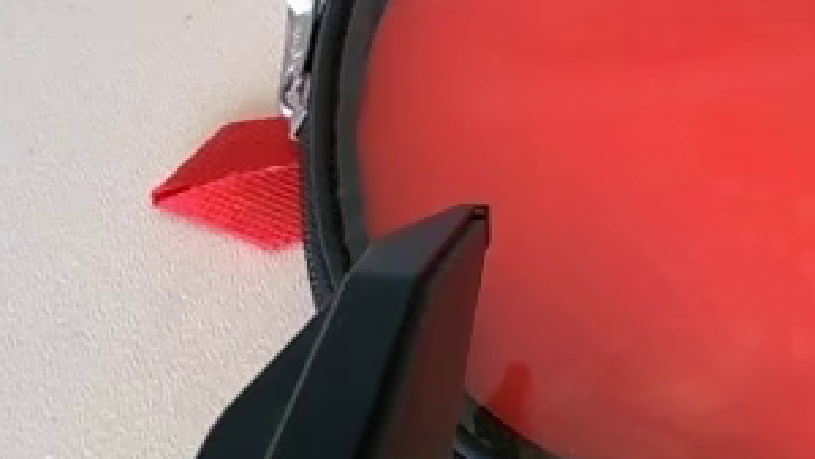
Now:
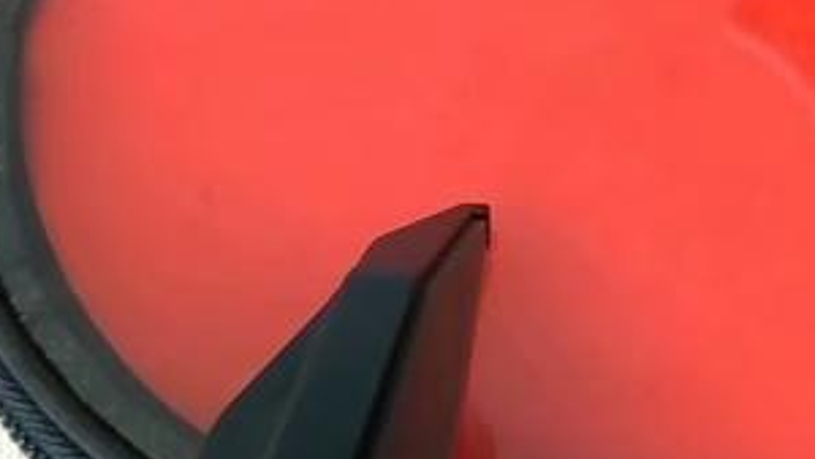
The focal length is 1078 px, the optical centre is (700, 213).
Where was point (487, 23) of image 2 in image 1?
[717, 106]
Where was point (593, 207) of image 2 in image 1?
out of view
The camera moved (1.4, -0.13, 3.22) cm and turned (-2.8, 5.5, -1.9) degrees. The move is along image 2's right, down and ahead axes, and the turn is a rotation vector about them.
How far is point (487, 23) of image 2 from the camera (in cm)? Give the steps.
In image 1: (717, 106)
Lens distortion: small
Without the rotation = (717, 106) rotated by (2.8, -5.5, 1.9) degrees = (618, 51)
Parallax in x = 618 - 487 = 131 px
Pixels from centre = 618 - 700 = -82 px
Depth = (focal length * move right - pixels from centre * move ahead) / parallax = (1078 * 1.4 - (-82) * 3.22) / 131 = (1509.2 - (-264.04)) / 131 = 1773.24 / 131 = 13.5 cm
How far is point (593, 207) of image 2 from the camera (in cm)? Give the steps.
In image 1: out of view, so can't triangulate
Depth by eye: about 12.5 cm
